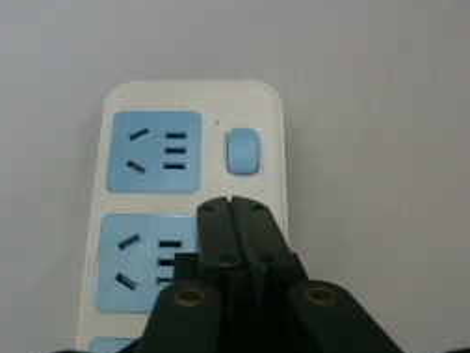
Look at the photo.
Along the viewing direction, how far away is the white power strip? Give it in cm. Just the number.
15.7
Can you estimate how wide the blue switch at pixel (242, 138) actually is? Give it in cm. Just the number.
1.2
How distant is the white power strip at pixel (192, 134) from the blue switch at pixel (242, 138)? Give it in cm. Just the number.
1.9
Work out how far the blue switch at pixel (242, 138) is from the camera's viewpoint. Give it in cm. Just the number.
15.5
